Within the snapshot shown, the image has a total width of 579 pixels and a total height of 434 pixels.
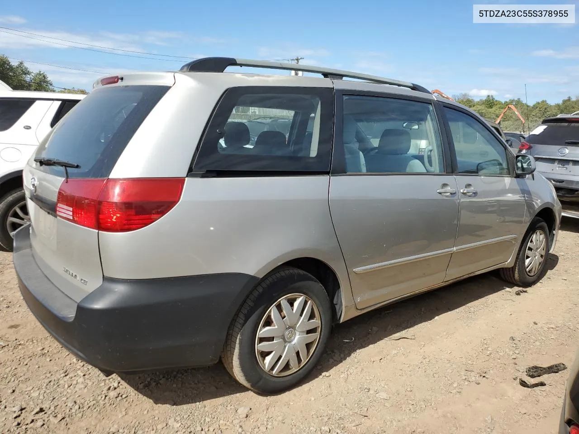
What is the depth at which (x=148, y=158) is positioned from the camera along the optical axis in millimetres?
2049

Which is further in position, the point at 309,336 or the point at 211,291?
the point at 309,336

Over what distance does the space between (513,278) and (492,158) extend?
133 cm

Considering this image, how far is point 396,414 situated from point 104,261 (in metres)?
1.80

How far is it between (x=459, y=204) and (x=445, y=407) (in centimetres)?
152

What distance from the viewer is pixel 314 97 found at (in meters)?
2.73

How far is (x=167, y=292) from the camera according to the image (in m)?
2.06

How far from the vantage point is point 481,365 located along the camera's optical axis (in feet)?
10.1

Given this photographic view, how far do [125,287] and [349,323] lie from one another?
2.13 meters

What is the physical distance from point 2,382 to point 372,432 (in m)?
2.15

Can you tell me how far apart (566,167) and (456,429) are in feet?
20.0

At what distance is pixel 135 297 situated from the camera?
2.01 metres

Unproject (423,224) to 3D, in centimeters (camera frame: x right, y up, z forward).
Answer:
(94, -5, 316)

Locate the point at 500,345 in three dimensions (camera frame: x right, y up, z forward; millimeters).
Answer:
(1587, -970, 3383)

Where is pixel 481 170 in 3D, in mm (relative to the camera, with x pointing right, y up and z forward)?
(1633, 394, 3816)

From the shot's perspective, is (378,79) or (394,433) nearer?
(394,433)

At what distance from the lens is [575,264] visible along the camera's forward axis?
550 cm

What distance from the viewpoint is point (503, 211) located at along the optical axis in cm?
392

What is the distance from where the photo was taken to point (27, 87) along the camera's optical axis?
45.9 metres

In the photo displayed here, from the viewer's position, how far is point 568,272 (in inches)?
204

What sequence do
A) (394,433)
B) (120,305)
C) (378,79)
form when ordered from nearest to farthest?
1. (120,305)
2. (394,433)
3. (378,79)

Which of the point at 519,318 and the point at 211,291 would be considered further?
the point at 519,318

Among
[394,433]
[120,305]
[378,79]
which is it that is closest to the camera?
[120,305]
